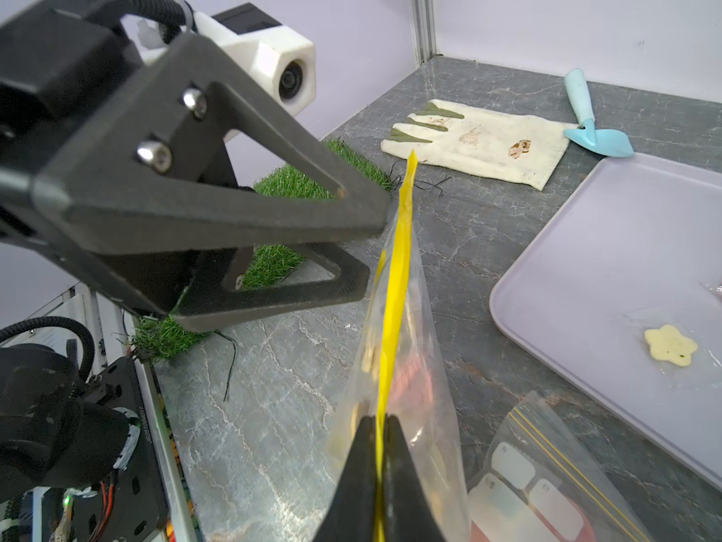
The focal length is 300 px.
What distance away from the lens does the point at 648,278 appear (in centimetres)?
26.4

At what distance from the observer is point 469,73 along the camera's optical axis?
559 mm

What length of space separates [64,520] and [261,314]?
0.340 metres

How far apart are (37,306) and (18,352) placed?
1.058 ft

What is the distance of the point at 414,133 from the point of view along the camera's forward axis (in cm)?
47.7

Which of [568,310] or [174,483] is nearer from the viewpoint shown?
[568,310]

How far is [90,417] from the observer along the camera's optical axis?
288mm

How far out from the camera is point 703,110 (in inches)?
14.04

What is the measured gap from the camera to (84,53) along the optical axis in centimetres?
7.7

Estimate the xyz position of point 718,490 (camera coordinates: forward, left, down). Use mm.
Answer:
(186, -228, 130)

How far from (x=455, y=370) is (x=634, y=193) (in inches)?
10.60

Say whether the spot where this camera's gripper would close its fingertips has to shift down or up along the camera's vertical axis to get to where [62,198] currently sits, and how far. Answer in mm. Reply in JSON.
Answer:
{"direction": "up", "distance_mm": 61}

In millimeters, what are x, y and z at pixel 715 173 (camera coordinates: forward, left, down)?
(290, -363, -93)

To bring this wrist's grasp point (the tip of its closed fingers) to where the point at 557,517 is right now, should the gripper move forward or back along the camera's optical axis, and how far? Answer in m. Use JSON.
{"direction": "forward", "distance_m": 0.081}

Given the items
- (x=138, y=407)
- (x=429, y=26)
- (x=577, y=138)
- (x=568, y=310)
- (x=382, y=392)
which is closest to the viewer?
(x=382, y=392)

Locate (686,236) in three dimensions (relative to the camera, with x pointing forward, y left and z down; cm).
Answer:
(27.4, -31.1, -3.1)

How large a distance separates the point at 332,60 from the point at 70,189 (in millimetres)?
597

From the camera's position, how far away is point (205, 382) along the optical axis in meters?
0.340

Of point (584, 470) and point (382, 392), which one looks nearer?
point (382, 392)

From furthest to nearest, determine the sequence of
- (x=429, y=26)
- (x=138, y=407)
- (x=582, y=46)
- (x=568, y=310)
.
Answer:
(x=429, y=26), (x=582, y=46), (x=138, y=407), (x=568, y=310)

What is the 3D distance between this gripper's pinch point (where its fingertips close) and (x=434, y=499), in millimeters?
116

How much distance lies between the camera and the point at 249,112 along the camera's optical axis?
8.9 cm

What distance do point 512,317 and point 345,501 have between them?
10.20 inches

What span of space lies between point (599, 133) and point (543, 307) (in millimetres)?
257

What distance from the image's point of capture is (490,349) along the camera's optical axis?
0.894ft

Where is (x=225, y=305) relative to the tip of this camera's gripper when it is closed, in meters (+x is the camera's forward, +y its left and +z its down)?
(0.026, 0.058, -0.036)
